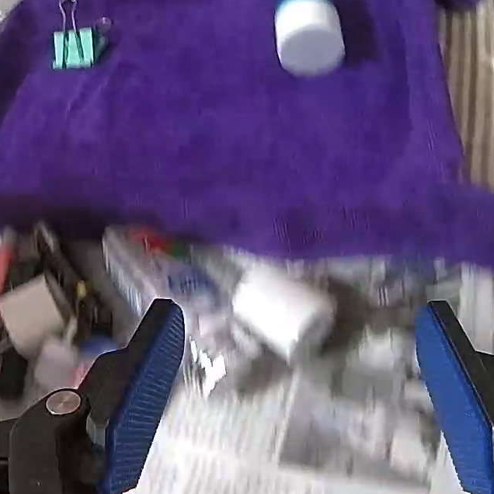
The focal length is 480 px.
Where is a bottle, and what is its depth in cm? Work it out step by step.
Position in the image: (308, 17)
Edges: (274, 20), (336, 9)
Size in the image = sqrt((336 - 274)^2 + (20 - 9)^2) = 63 px
Real size: about 3.4 cm
Distance = focal length * real size / size in the image = 480 * 3.4 / 63 = 25.9 cm
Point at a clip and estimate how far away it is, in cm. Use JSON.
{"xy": [74, 48], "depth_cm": 31.2}
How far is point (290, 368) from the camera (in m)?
0.185
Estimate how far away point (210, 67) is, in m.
0.283
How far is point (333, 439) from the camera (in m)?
0.166
